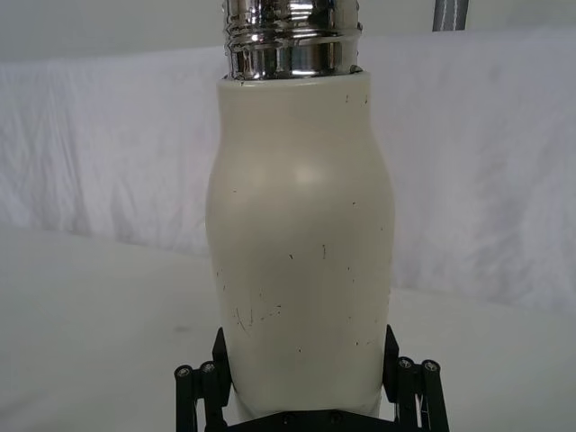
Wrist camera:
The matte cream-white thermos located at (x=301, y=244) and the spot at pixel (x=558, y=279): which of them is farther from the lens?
spot at pixel (x=558, y=279)
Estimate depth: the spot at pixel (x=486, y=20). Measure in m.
0.553
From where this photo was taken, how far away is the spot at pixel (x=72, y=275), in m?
0.511
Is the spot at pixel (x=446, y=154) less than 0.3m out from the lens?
No.
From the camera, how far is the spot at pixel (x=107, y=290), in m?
0.474
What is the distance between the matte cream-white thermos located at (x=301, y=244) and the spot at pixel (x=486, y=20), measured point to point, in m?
0.629
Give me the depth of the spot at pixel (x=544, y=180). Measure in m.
0.425
